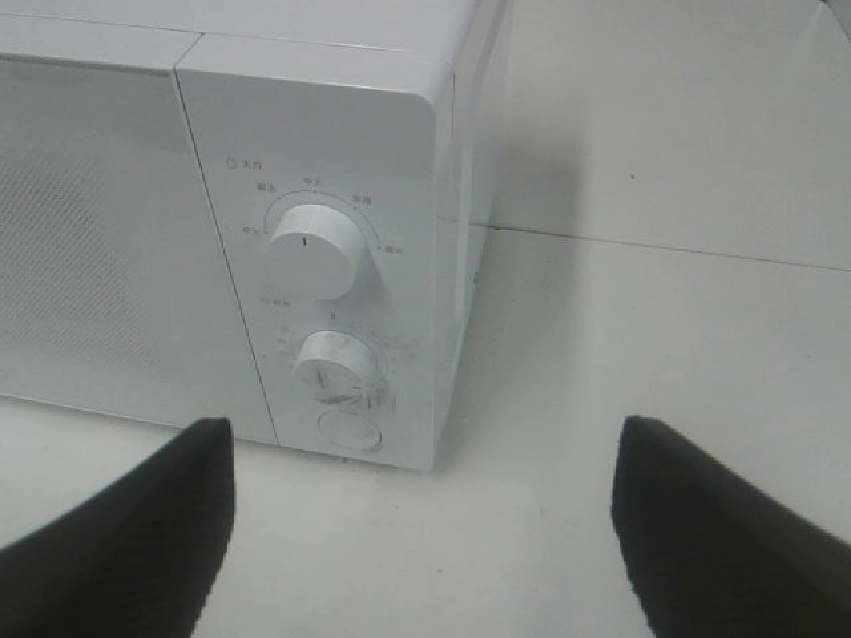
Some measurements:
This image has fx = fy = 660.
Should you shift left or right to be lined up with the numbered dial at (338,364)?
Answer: Left
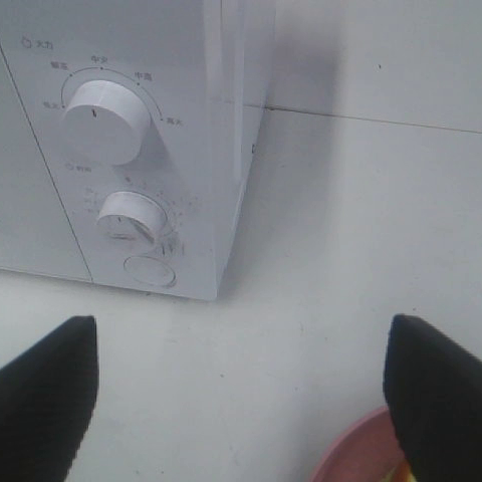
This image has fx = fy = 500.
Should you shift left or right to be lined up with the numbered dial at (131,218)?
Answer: Left
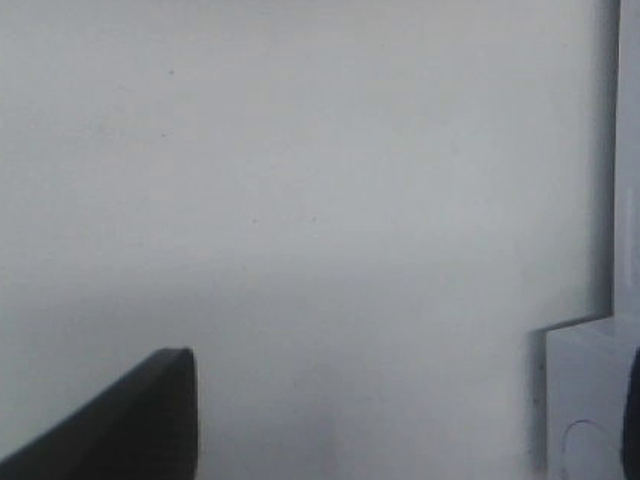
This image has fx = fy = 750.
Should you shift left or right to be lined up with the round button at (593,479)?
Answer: Right
